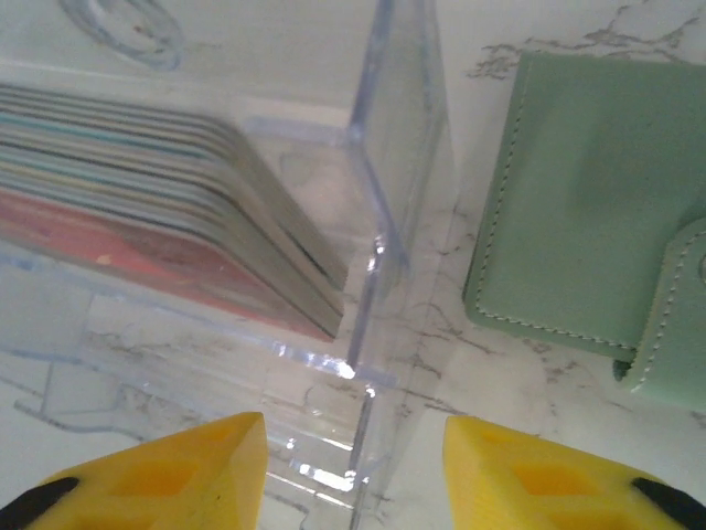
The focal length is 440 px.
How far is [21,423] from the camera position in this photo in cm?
16.8

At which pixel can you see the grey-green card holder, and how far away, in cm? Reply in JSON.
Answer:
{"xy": [585, 199], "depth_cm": 11.0}

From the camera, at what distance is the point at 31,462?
6.47 inches

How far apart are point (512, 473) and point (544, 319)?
0.054 metres

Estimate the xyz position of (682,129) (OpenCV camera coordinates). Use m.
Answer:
(0.079, -0.033, 0.103)

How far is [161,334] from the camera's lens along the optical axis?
155mm

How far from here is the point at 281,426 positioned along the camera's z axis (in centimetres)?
13.9

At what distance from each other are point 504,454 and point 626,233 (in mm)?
68

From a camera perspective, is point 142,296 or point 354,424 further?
point 142,296

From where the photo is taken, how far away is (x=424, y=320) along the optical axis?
131 millimetres

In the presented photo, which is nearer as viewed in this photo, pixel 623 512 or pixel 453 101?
pixel 623 512

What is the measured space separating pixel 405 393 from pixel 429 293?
0.102 feet

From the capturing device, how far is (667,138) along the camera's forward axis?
10.4 cm

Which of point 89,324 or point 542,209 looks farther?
point 89,324

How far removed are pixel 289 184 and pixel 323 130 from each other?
0.070ft

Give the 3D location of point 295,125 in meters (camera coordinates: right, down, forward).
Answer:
(-0.020, -0.049, 0.149)

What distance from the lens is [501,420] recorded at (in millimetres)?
122

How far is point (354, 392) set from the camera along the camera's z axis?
13.4 centimetres
